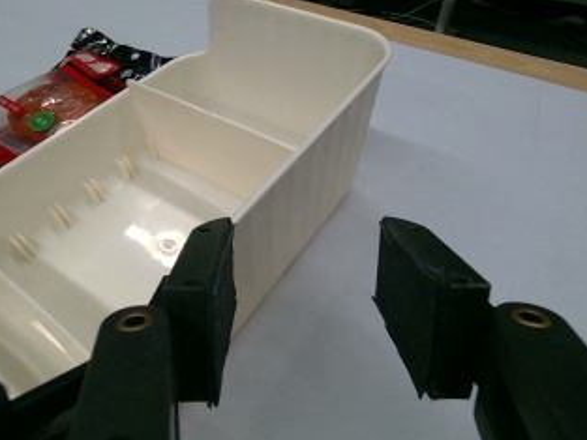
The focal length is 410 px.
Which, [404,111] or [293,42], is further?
[404,111]

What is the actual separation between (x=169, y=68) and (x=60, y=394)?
0.778ft

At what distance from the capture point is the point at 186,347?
0.073m

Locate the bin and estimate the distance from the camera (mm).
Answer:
(64,229), 229 mm

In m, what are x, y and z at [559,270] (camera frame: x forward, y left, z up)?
(0.228, -0.144, -0.028)

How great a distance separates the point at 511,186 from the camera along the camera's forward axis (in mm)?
267

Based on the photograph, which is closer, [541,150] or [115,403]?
[115,403]

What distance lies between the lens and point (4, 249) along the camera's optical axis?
8.16 inches

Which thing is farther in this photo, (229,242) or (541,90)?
(541,90)

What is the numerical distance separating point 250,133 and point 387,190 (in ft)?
0.342

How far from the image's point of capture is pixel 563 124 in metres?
0.308

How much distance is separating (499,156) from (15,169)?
295 mm

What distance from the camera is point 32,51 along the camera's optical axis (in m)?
0.369

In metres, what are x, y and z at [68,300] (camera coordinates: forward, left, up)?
(0.206, 0.118, -0.042)

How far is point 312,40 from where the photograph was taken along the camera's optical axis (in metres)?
0.223

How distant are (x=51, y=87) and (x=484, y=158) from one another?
1.036ft

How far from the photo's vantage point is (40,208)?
216mm

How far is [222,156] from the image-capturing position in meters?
0.229
